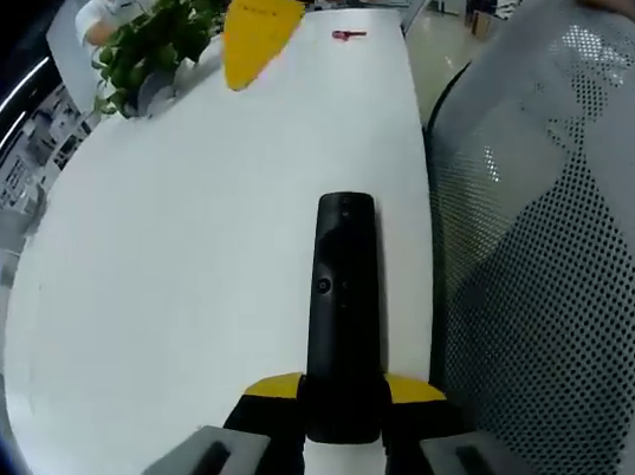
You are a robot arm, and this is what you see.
**Which object lies further away from the lens, the point at [212, 277] or the black remote control located at [344, 301]?**
point at [212, 277]

